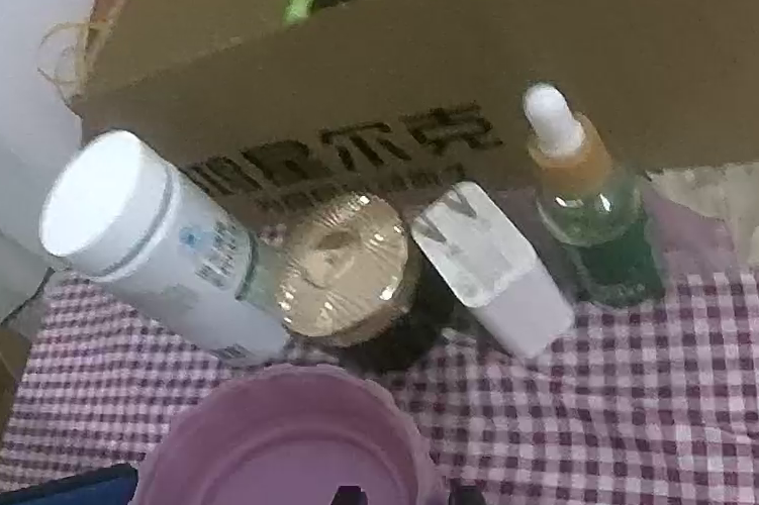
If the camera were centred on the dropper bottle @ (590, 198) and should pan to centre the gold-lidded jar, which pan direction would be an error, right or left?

Right

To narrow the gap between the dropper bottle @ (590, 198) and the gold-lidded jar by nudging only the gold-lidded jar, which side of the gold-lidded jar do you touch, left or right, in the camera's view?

Left

